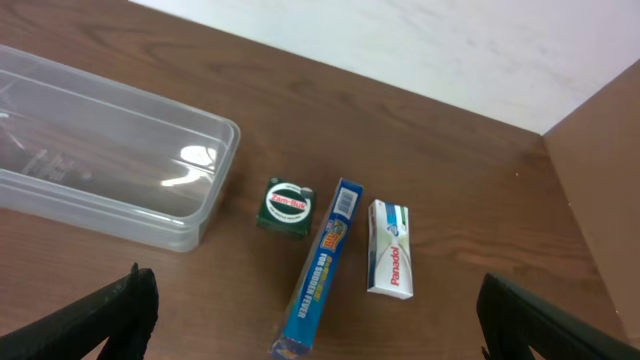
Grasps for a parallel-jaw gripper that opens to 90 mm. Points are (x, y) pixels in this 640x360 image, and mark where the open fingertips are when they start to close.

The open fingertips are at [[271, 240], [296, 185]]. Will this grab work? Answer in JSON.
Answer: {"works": true}

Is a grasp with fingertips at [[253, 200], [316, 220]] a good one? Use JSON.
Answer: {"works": true}

